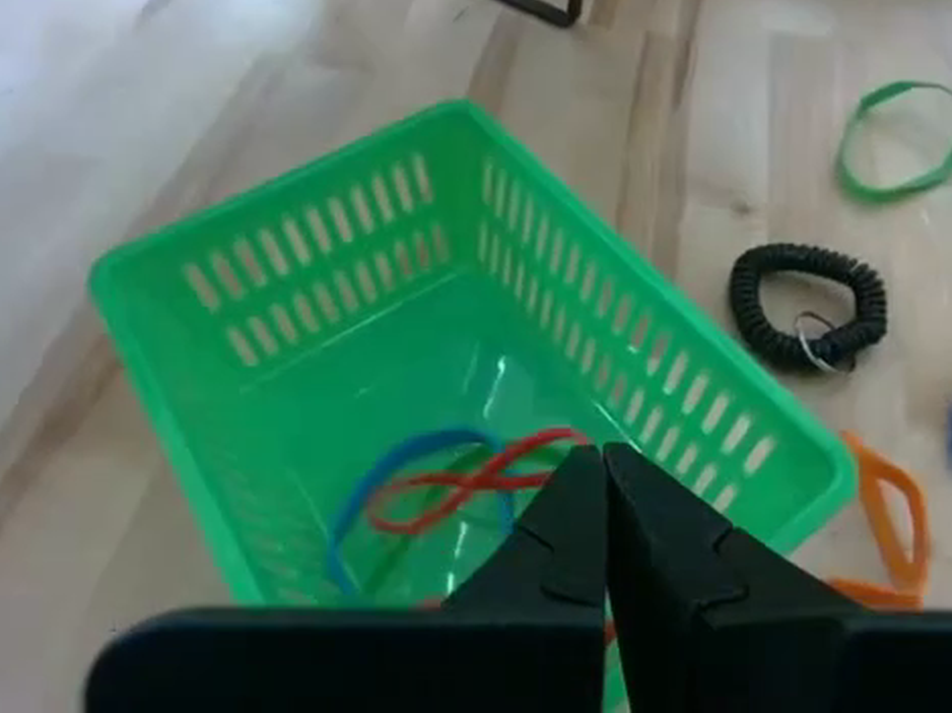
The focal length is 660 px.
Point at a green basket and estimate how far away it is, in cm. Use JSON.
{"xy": [404, 297], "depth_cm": 22.0}
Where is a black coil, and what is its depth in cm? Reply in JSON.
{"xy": [778, 256], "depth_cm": 22.7}
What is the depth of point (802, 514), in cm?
12.5
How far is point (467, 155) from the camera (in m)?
0.197
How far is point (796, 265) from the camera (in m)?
0.227
